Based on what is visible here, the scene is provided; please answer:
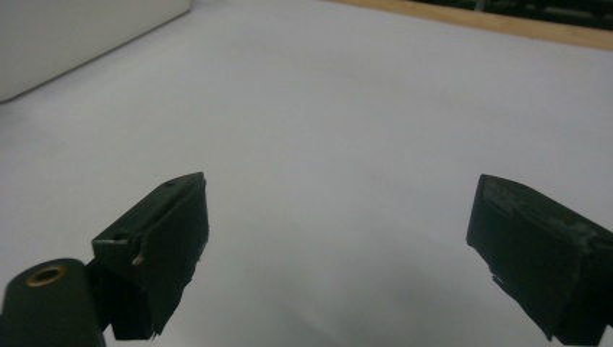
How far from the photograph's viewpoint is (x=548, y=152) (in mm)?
223

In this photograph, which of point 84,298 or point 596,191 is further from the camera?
point 596,191

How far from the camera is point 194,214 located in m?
0.081

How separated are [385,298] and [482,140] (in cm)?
14.6

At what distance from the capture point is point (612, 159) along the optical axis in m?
0.215

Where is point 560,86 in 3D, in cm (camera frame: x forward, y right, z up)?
(27.2, 22.2, 7.6)

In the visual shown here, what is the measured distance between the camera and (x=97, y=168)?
0.798ft

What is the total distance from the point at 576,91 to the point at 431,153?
0.502 ft

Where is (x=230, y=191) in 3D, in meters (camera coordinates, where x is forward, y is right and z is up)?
(0.219, -0.053, -0.013)

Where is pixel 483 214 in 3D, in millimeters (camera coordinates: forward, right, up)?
(83, 47, -11)

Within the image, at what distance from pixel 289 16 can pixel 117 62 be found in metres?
0.214

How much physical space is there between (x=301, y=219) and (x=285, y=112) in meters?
0.111

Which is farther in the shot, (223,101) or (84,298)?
(223,101)

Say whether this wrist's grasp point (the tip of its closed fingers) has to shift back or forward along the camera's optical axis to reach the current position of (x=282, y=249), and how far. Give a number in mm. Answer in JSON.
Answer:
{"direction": "forward", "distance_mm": 75}

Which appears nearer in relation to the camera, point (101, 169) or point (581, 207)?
point (581, 207)

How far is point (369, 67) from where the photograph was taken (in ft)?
1.026

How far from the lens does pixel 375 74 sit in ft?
0.994

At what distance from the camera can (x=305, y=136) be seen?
252 millimetres

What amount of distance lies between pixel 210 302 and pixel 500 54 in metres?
0.343

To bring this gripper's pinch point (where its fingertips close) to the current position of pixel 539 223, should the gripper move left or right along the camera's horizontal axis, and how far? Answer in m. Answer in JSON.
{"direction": "right", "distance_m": 0.042}

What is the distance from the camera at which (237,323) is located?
0.161 m

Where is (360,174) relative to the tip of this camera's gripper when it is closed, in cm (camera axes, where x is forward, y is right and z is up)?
(11.0, 3.0, 0.6)

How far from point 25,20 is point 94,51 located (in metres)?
0.064

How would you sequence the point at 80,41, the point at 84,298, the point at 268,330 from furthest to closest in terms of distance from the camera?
1. the point at 80,41
2. the point at 268,330
3. the point at 84,298

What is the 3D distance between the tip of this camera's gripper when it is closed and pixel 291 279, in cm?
8.3

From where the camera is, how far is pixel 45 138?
0.273 meters

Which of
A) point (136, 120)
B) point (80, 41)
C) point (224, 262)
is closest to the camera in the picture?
point (224, 262)
